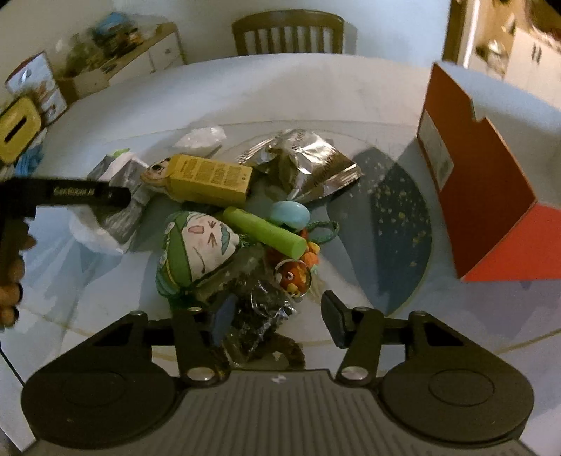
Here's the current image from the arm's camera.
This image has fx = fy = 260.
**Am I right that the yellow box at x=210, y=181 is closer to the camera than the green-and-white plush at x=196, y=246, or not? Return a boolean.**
False

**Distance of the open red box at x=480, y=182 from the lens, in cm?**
15cm.

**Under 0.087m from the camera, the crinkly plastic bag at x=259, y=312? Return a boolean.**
False

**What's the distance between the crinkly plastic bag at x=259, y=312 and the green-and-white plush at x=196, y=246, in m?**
0.06m.

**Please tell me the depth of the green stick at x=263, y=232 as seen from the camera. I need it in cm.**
20cm.

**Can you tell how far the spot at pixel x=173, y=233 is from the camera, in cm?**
19cm.

